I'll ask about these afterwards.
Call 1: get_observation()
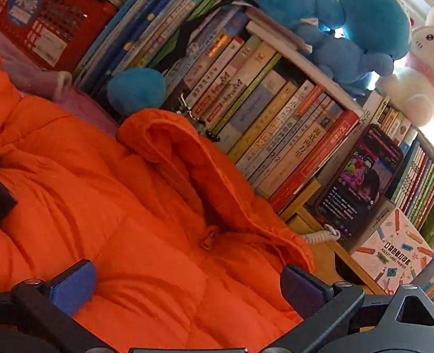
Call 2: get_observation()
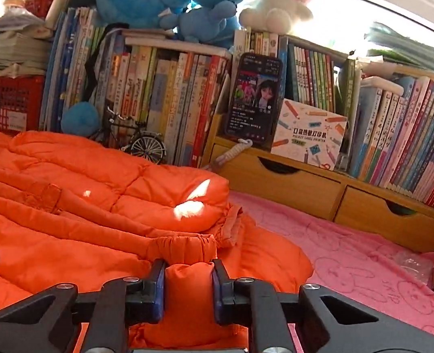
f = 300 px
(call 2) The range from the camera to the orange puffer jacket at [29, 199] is 8.7 inches.
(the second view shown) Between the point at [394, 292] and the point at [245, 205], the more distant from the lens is the point at [245, 205].
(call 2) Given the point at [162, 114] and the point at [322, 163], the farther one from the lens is the point at [162, 114].
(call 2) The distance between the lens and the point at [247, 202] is 19.6 inches.
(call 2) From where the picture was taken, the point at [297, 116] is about 18.9 inches away.
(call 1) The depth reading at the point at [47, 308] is 2.7 inches.
